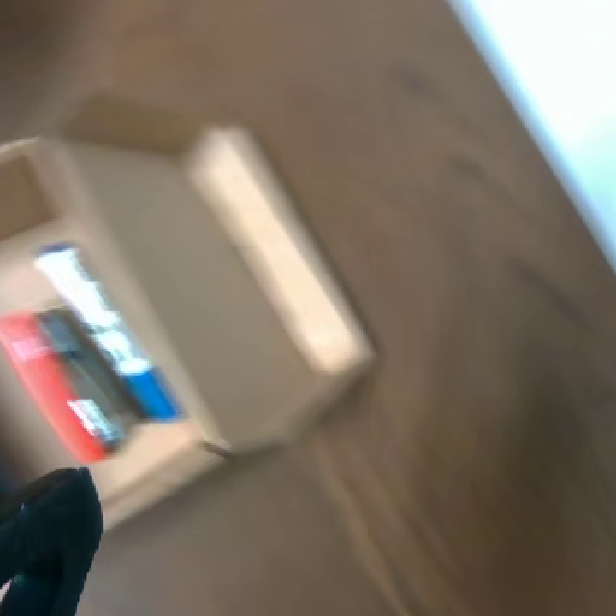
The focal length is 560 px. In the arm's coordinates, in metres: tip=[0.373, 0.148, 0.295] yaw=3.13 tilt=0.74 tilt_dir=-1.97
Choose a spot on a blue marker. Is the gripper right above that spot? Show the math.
Blue marker: at (62, 266)
Spot straight below the gripper: (213, 461)
Error right in the picture ≈ -0.108 m
Error up in the picture ≈ 0.125 m
Picture right, in the arm's axes = (cos(yaw), sin(yaw)) = (cos(3.13), sin(3.13)) = (-1.000, 0.012)
Picture up, in the arm's axes = (-sin(yaw), cos(yaw)) = (-0.012, -1.000)
Move = error right · picture right + error up · picture up = -0.108 · (-1.000, 0.012) + 0.125 · (-0.012, -1.000) = (0.106, -0.126) m
Target = tip + move = (0.373, 0.148) + (0.106, -0.126) = (0.479, 0.022) m
Length of the move = √(0.106² + (-0.126)²) = 0.165 m
Lined up (within 0.02 m)? 0.165 ≥ 0.02, so no
